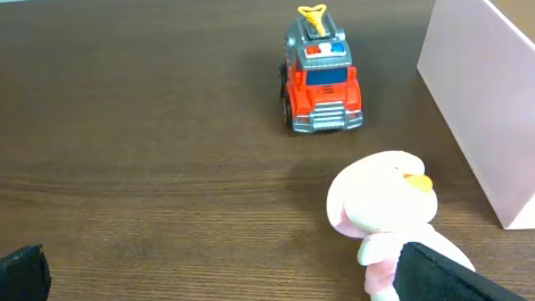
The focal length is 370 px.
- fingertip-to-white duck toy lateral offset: Right 9.1 centimetres.
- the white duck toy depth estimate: 21.5 centimetres.
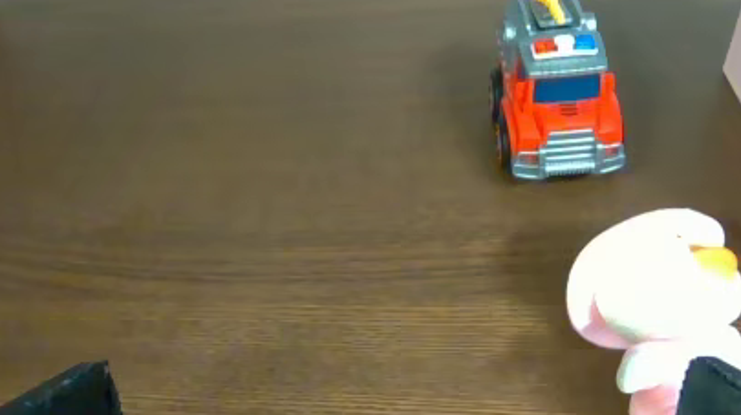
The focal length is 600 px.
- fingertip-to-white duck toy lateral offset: Right 9.1 centimetres.
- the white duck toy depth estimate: 21.4 centimetres.
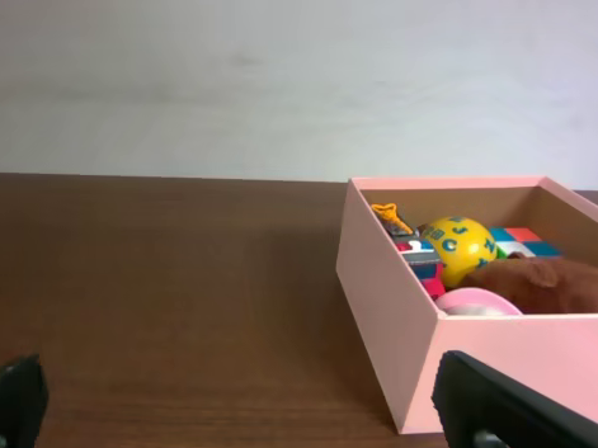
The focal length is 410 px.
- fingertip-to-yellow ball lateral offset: Right 18.7 centimetres.
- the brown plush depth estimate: 28.9 centimetres.
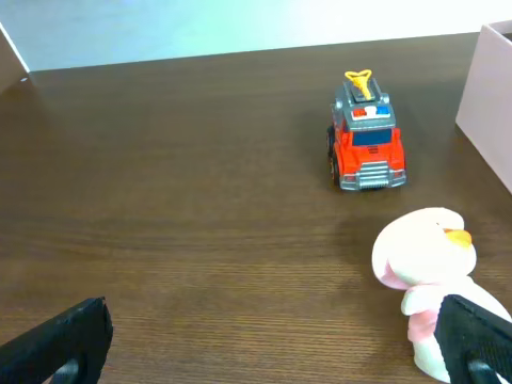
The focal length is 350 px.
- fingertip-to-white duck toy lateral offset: Right 9.1 centimetres.
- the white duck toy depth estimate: 21.4 centimetres.
